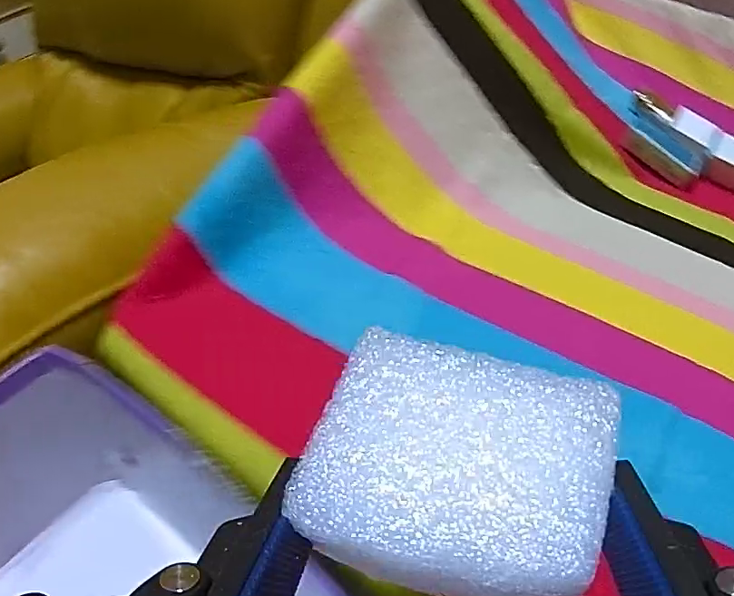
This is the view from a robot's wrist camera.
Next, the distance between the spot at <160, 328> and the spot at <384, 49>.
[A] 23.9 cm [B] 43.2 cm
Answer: A
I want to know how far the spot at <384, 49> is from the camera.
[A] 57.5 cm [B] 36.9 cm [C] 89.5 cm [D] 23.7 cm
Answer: B
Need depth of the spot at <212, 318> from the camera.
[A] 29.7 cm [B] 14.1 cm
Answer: A
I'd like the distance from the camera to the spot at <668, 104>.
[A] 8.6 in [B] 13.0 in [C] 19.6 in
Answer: C
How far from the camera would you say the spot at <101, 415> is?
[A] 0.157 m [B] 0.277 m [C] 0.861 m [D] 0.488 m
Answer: B
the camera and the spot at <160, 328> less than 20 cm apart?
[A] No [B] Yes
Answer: A
